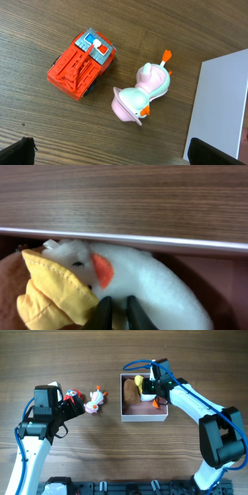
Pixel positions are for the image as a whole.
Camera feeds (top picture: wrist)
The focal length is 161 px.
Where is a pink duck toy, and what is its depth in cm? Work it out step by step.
Position in the image: (143, 93)
Edges: (118, 117), (169, 51)
Apparent span = √((169 − 118)² + (117 − 51)²) = 83 px
Real span ≈ 12.7 cm
Distance from the camera = focal length × real span / apparent span = 161 × 12.7 / 83 = 24.6 cm
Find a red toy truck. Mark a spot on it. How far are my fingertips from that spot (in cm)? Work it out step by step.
Where the fingertips would meet: pixel (111, 146), depth ≈ 9.5 cm
Red toy truck: pixel (81, 63), depth ≈ 17.9 cm
Ahead = object depth − fingertip depth = 17.9 − 9.5 = 8.4 cm
Right of the fingertips ≈ -3.3 cm
Down from the fingertips ≈ -6.2 cm
Total distance = √(ahead² + right² + down²) = √(8.4² + (-3.3)² + (-6.2)²) = 10.9 cm
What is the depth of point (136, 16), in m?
0.286
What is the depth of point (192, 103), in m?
0.303
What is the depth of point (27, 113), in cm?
22.4
